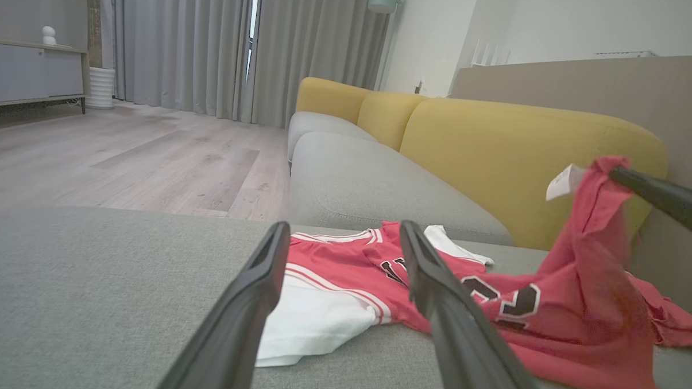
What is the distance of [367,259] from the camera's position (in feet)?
1.124

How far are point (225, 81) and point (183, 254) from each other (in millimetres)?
3458

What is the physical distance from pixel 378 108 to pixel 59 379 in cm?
222.1

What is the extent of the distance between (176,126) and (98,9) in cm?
117.0

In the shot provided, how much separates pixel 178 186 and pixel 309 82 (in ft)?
5.794

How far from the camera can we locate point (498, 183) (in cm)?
89.1

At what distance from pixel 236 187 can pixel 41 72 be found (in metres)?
1.610

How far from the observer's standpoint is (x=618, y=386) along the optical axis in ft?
0.705

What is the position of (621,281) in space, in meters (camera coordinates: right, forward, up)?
(0.227, 0.220, -0.072)

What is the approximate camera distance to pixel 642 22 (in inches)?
41.57

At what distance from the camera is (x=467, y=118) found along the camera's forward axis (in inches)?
44.82

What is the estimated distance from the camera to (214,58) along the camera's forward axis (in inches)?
123.78

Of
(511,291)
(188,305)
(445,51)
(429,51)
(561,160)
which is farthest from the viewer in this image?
(429,51)

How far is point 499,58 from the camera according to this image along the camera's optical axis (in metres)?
1.813

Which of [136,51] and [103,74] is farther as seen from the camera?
[136,51]

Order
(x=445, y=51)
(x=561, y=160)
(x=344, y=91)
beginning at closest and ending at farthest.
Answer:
(x=561, y=160), (x=445, y=51), (x=344, y=91)

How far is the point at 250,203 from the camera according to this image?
1.328m

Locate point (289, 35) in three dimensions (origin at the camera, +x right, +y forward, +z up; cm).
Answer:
(-63.7, 321.2, 178.6)

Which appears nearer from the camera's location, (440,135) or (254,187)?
(440,135)

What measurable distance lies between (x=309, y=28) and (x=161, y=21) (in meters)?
1.565

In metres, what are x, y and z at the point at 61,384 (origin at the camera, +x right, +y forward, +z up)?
(-0.176, 0.155, -0.117)

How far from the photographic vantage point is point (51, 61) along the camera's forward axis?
1.794 metres

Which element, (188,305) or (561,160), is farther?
(561,160)
